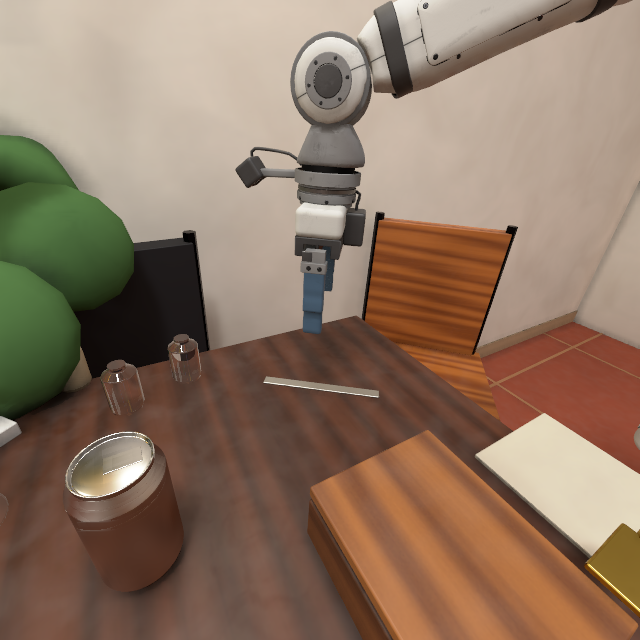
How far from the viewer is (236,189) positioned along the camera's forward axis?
842 millimetres

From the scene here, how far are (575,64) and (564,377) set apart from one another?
1.459 meters

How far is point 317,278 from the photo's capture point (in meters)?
0.334

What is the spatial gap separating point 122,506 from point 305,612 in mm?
164

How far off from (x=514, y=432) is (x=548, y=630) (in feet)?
0.825

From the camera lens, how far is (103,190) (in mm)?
706

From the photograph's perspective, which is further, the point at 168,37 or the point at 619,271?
the point at 619,271

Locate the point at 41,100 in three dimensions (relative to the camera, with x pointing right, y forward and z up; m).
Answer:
(-0.506, 0.602, 0.399)

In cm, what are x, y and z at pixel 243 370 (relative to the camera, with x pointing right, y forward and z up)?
(-11.8, 51.3, -7.8)

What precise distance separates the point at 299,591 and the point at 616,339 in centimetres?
282.4

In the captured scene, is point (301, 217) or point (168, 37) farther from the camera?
point (168, 37)

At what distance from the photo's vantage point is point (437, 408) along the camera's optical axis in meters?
0.464

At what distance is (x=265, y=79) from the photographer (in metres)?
0.767

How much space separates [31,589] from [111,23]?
84.0cm

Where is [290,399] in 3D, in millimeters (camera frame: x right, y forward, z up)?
(-41, 463, -111)

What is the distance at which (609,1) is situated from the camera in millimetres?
247

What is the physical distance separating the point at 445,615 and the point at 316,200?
0.341m

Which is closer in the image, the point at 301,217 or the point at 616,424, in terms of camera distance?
the point at 301,217

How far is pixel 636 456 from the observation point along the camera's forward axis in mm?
1375

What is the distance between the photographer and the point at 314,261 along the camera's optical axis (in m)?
0.327

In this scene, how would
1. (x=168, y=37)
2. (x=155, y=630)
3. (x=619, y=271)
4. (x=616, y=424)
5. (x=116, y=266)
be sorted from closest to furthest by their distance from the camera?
1. (x=155, y=630)
2. (x=116, y=266)
3. (x=168, y=37)
4. (x=616, y=424)
5. (x=619, y=271)

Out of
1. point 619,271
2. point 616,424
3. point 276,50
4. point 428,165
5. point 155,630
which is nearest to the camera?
point 155,630

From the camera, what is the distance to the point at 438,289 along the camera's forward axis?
1.069m
